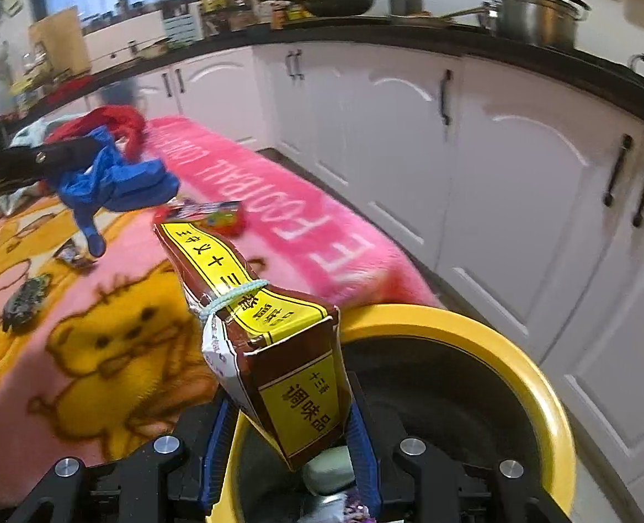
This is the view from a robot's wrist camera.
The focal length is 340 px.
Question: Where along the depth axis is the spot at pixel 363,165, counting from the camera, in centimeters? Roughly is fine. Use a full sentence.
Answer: The spot at pixel 363,165 appears at a camera distance of 108 centimeters.

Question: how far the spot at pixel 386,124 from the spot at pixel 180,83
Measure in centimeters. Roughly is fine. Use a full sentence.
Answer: A straight line from the spot at pixel 386,124 to the spot at pixel 180,83 would be 106 centimeters long.

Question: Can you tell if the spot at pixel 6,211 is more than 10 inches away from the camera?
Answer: Yes

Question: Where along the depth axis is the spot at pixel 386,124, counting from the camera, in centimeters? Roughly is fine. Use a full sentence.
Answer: The spot at pixel 386,124 sits 88 centimeters from the camera.

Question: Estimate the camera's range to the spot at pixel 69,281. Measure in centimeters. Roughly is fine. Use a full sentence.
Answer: The spot at pixel 69,281 lies at roughly 28 centimeters from the camera.

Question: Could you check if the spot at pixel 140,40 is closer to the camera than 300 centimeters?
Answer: Yes

